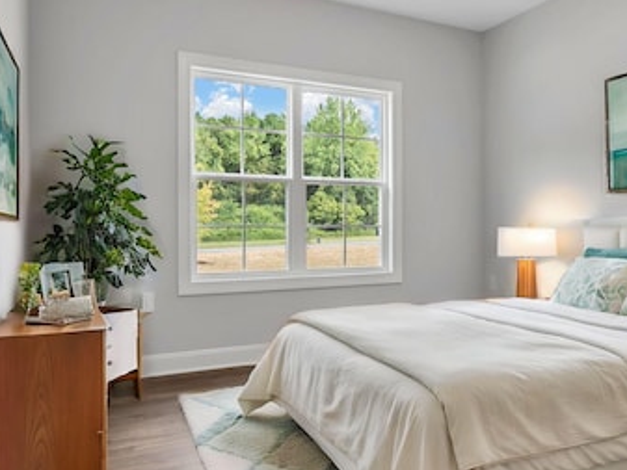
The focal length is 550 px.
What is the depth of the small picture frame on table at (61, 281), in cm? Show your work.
Opposite edges: (39, 277), (84, 277)
Physical size: about 19.7 cm
Size in the image = 84 - 39 = 45 px
Depth = focal length * physical size / size in the image = 550 * 19.7 / 45 = 240.8 cm
